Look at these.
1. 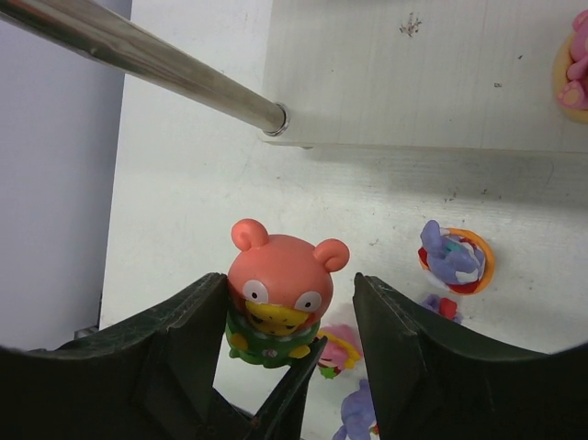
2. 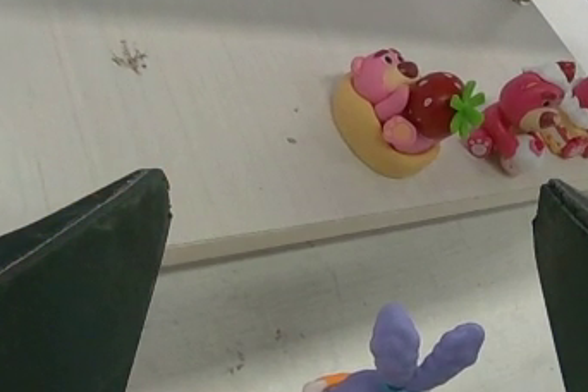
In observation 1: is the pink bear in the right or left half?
Right
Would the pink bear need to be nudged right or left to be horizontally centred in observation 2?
Left
